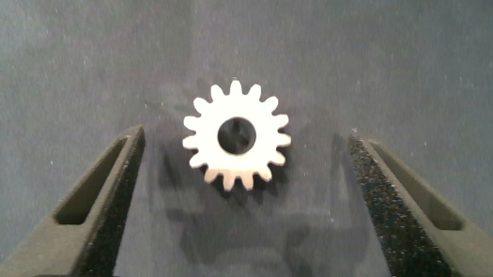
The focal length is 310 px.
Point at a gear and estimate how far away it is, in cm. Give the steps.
Location: (234, 106)
Opposite edges: (234, 80), (238, 177)
Span in the image = √((238 - 234)² + (177 - 80)²) = 97 px
Actual span ≈ 3.6 cm
Depth = focal length · actual span / span in the image = 310 · 3.6 / 97 = 11.5 cm
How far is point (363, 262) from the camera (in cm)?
14.7
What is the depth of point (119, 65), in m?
0.139
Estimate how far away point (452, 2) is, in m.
0.147
